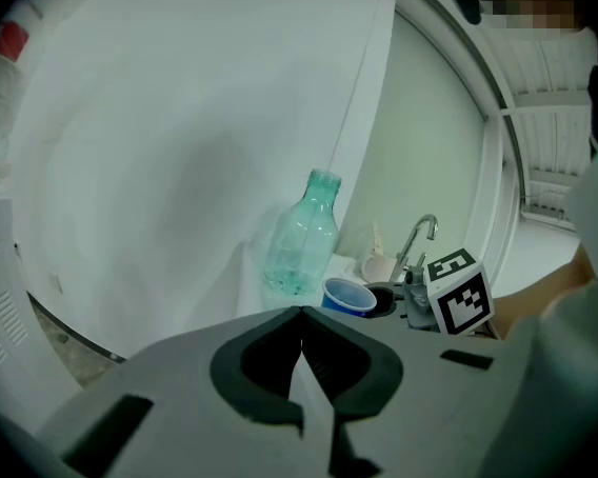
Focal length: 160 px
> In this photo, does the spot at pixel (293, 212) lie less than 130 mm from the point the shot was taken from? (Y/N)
N.
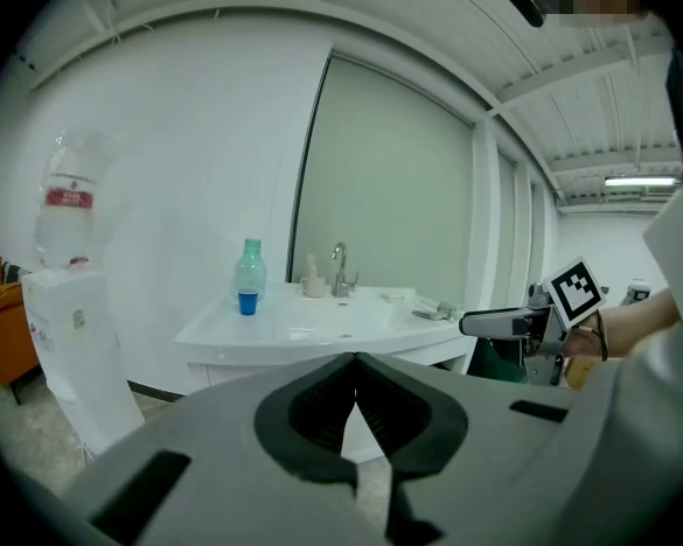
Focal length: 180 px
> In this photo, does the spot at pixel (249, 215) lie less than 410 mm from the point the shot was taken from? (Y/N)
N.
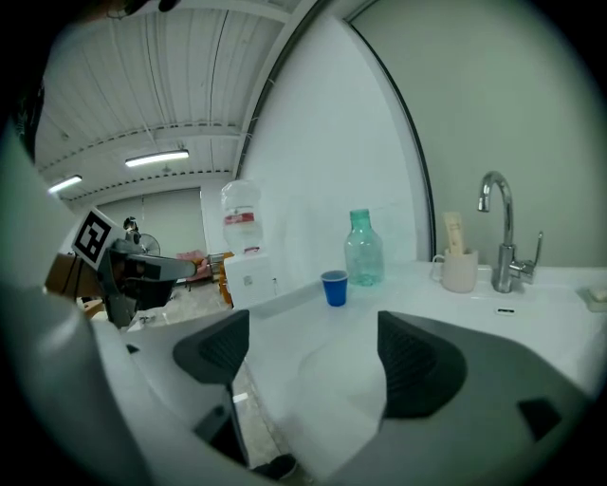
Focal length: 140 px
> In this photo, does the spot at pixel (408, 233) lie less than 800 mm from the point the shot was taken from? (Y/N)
Y.
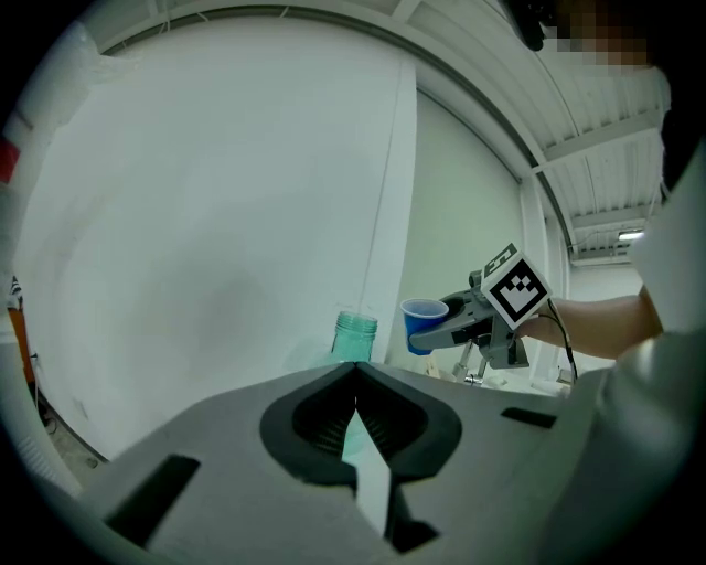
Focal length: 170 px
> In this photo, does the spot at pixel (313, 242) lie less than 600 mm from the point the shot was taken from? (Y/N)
Y.
